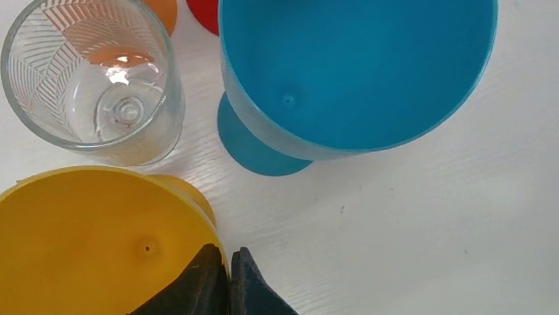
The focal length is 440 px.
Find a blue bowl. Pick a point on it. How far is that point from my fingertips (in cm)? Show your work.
Where the fingertips would meet: pixel (229, 252), depth ≈ 14.9 cm
Blue bowl: pixel (358, 31), depth ≈ 19.0 cm
Forward = object depth − fingertip depth = 19.0 − 14.9 = 4.1 cm
Right of the fingertips ≈ 5.5 cm
Down from the fingertips ≈ -9.1 cm
Straight-line distance = √(forward² + right² + down²) = √(4.1² + 5.5² + (-9.1)²) = 11.4 cm
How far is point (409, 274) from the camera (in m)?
0.29
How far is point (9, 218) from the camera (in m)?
0.14
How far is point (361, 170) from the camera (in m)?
0.29
